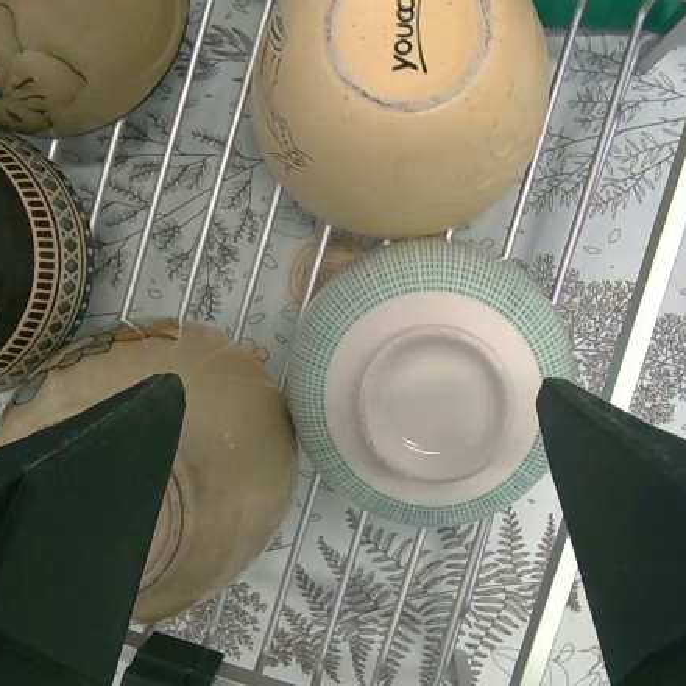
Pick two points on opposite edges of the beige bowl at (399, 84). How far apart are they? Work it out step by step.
True span ≈ 10.0 cm
Opposite edges: (253, 88), (548, 88)
Span in the image = 548 - 253 = 295 px
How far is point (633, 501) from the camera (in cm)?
10.0
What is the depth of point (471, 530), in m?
0.290
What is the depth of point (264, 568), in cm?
29.3
